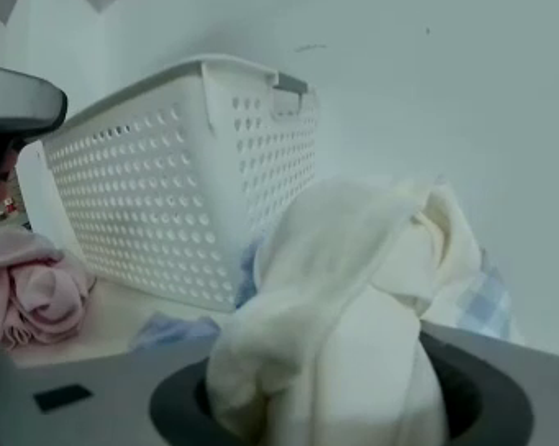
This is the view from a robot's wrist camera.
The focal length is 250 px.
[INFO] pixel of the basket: (177, 179)
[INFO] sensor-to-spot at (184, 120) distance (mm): 162
